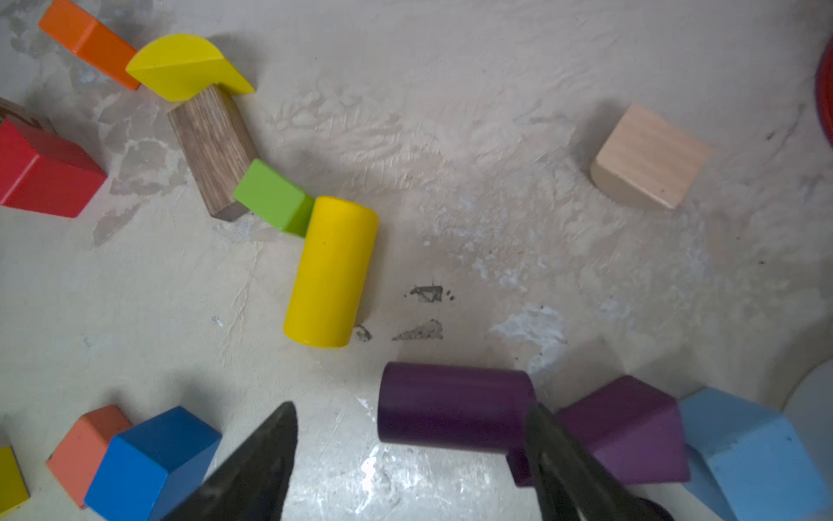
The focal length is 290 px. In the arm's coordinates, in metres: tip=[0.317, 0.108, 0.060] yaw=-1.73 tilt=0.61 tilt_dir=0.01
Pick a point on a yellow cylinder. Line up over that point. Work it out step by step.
Yellow cylinder: at (322, 310)
Where the gripper would land: (419, 404)
Gap right in the picture ≈ -0.041 m
Gap up in the picture ≈ 0.034 m
Picture right, in the arm's axes = (cos(yaw), sin(yaw)) = (cos(-1.73), sin(-1.73)) = (-0.159, -0.987)
Picture up, in the arm's axes = (-sin(yaw), cos(yaw)) = (0.987, -0.159)
Move = gap right × picture right + gap up × picture up = -0.041 × (-0.159, -0.987) + 0.034 × (0.987, -0.159) = (0.040, 0.035) m
New position = tip + move = (0.317, 0.108) + (0.040, 0.035) = (0.357, 0.143) m
Distance to move = √(0.040² + 0.035²) = 0.053 m
Lined up before moving (within 0.02 m)? 0.053 ≥ 0.02, so no
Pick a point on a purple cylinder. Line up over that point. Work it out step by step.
Purple cylinder: at (444, 406)
Where the gripper would land: (419, 404)
Gap right in the picture ≈ 0.010 m
Gap up in the picture ≈ 0.000 m
Picture right, in the arm's axes = (cos(yaw), sin(yaw)) = (cos(-1.73), sin(-1.73)) = (-0.159, -0.987)
Picture up, in the arm's axes = (-sin(yaw), cos(yaw)) = (0.987, -0.159)
Move = gap right × picture right + gap up × picture up = 0.010 × (-0.159, -0.987) + 0.000 × (0.987, -0.159) = (-0.002, -0.010) m
New position = tip + move = (0.317, 0.108) + (-0.002, -0.010) = (0.315, 0.098) m
Distance to move = √((-0.002)² + (-0.010)²) = 0.010 m
Lined up before moving (within 0.02 m)? 0.010 < 0.02, so yes
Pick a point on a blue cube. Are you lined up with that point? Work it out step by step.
Blue cube: at (157, 458)
Where the gripper would land: (419, 404)
Gap right in the picture ≈ -0.111 m
Gap up in the picture ≈ -0.025 m
Picture right, in the arm's axes = (cos(yaw), sin(yaw)) = (cos(-1.73), sin(-1.73)) = (-0.159, -0.987)
Picture up, in the arm's axes = (-sin(yaw), cos(yaw)) = (0.987, -0.159)
Move = gap right × picture right + gap up × picture up = -0.111 × (-0.159, -0.987) + (-0.025) × (0.987, -0.159) = (-0.007, 0.114) m
New position = tip + move = (0.317, 0.108) + (-0.007, 0.114) = (0.310, 0.222) m
Distance to move = √((-0.007)² + 0.114²) = 0.114 m
Lined up (within 0.02 m)? 0.114 ≥ 0.02, so no
